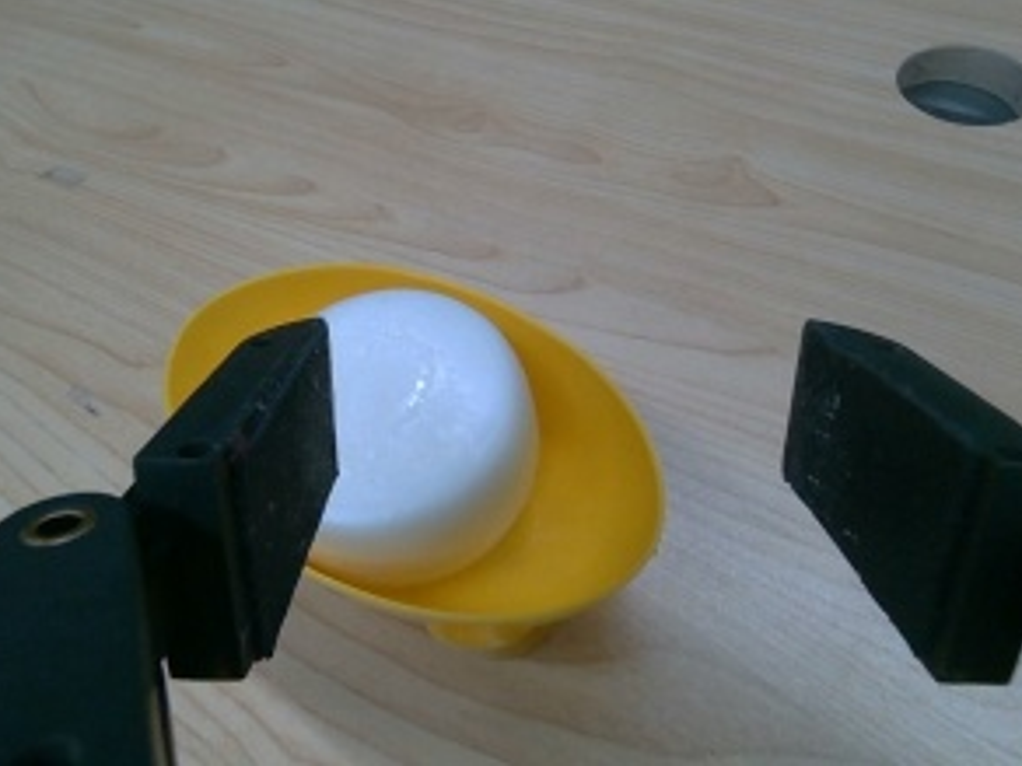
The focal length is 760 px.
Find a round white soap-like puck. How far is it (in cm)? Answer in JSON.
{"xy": [435, 414], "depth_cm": 16.1}
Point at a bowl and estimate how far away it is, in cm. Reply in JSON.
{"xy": [575, 547], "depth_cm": 16.7}
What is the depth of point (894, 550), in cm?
8.1
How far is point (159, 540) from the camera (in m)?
0.07
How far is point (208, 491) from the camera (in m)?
0.07
